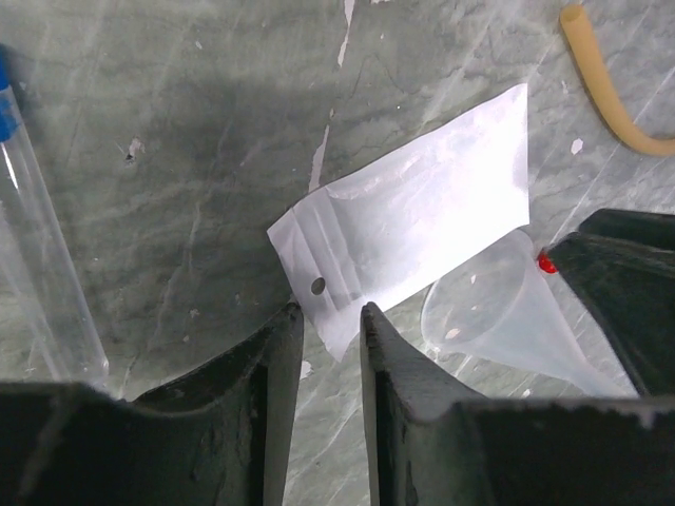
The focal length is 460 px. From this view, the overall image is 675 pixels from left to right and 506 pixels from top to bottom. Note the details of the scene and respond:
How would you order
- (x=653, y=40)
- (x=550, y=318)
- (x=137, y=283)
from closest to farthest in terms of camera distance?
(x=137, y=283)
(x=653, y=40)
(x=550, y=318)

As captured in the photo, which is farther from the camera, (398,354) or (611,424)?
(398,354)

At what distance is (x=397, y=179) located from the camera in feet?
0.466

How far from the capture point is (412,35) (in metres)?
0.124

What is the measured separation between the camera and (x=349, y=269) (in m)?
0.151

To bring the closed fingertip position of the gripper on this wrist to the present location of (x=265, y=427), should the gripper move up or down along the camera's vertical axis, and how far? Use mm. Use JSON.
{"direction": "down", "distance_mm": 18}

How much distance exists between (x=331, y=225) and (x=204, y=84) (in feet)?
0.176

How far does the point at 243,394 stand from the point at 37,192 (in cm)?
6.4

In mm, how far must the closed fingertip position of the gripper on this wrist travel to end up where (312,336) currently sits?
16

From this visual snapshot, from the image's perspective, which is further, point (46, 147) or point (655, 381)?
point (655, 381)

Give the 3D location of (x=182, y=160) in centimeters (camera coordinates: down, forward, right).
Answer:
(-2.2, 11.1, -3.7)

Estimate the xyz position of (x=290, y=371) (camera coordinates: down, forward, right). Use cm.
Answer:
(3.5, 13.5, -1.4)

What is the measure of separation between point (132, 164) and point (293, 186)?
0.137 feet

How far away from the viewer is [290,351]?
133 millimetres

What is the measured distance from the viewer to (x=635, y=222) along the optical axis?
0.140 meters

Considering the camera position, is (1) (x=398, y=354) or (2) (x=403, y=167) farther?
(2) (x=403, y=167)

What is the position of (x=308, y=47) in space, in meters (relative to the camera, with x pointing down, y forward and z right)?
(-0.051, 0.112, -0.007)

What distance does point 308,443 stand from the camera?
0.190 m

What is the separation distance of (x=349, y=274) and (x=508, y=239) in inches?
3.13

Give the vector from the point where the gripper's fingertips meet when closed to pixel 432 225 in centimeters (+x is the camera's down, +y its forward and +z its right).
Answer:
(-2.8, 1.0, 3.6)

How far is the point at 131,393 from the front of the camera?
0.135 meters

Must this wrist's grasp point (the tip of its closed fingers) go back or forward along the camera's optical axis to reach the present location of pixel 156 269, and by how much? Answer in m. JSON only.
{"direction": "back", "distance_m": 0.028}

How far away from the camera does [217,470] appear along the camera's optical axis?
61 millimetres

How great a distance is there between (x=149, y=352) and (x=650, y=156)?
0.233 meters

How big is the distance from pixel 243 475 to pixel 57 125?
0.079 metres

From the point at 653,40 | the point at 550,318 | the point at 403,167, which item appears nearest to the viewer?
the point at 403,167

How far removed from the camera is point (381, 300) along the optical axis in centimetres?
16.5
